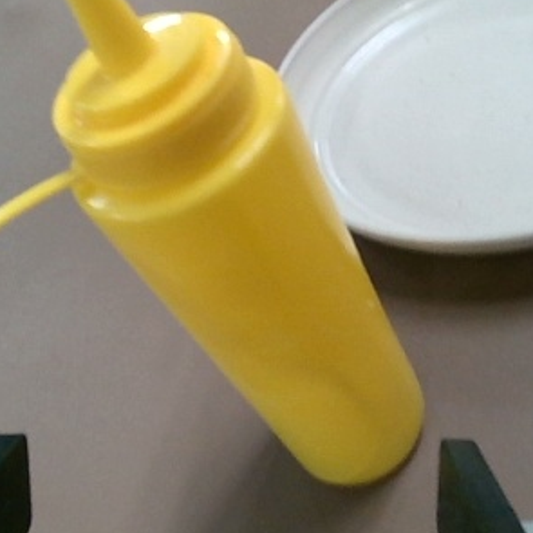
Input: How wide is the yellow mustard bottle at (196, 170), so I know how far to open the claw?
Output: about 4.4cm
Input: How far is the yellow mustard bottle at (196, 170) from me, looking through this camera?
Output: about 12.2cm
